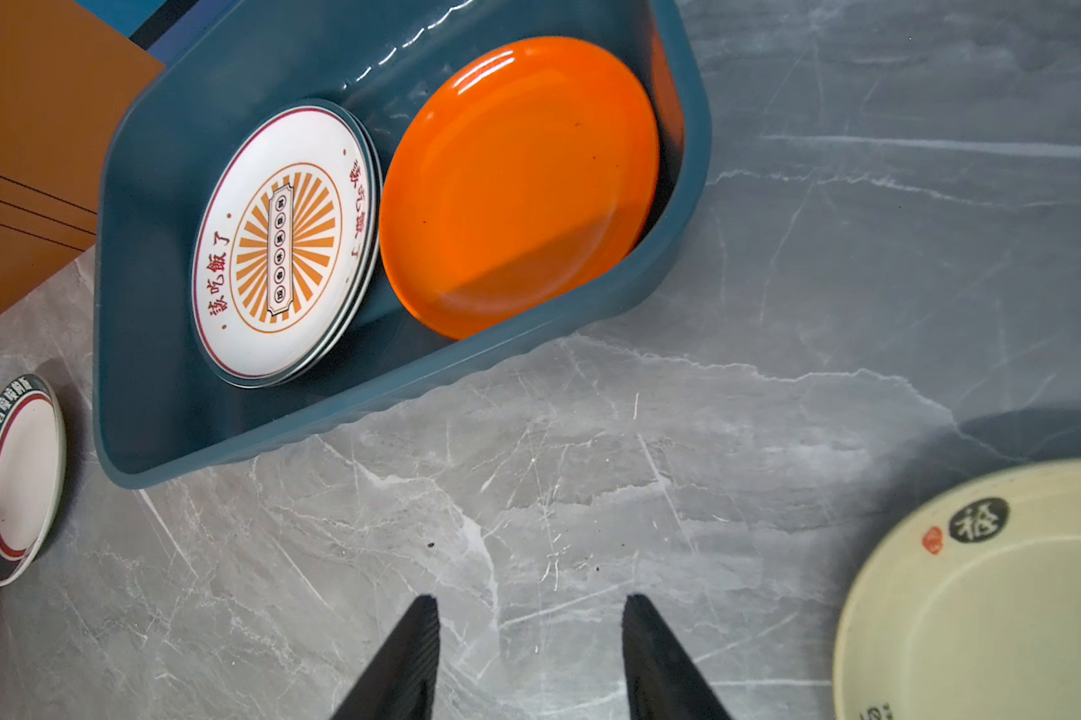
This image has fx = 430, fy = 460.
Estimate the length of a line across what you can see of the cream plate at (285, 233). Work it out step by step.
Actual size ≈ 17.5 cm
Opposite edges: (252, 386), (313, 101)
Apparent size = √((313 - 252)² + (386 - 101)²) = 291 px
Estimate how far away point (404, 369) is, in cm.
16.6
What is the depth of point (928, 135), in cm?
17.1
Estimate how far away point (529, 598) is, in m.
0.210
